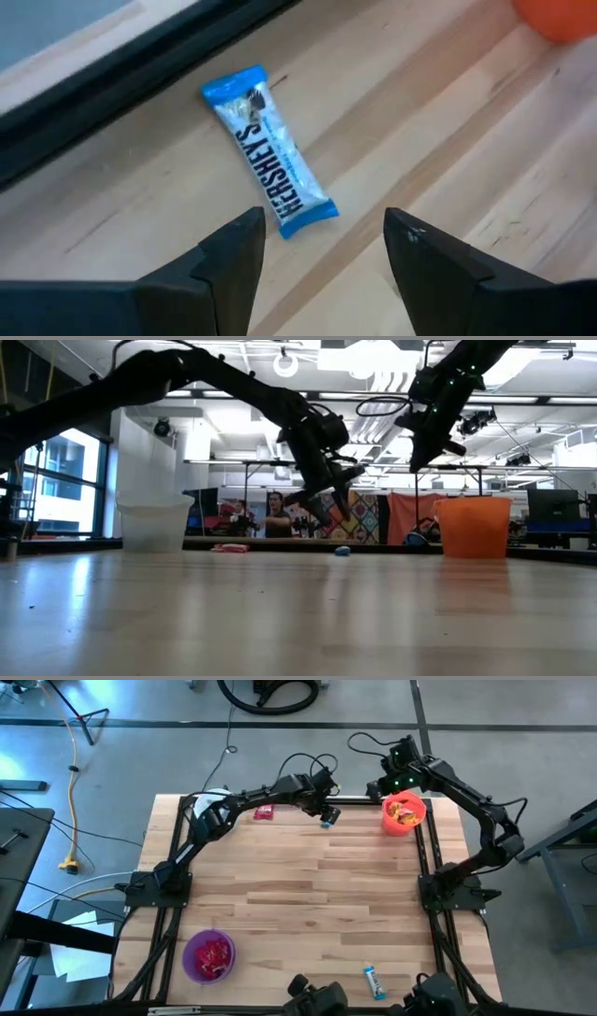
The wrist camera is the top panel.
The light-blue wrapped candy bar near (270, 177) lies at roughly 154 millimeters from the camera.
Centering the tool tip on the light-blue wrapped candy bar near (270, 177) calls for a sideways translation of 25 millimeters to the left.
